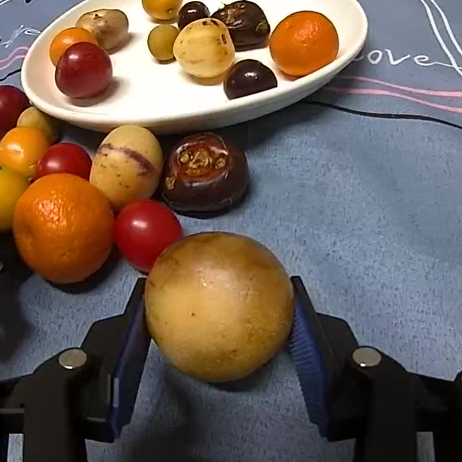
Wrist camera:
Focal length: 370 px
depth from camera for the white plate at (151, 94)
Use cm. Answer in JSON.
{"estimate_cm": 23.2}

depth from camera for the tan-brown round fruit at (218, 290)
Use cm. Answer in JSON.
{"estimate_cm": 9.4}

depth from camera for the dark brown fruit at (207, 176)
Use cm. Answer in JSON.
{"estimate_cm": 16.1}

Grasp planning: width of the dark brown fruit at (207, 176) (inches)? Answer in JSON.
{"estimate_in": 1.5}

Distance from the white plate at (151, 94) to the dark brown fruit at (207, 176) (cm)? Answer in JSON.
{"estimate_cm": 9.9}

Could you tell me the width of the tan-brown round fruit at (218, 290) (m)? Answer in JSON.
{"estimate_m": 0.041}

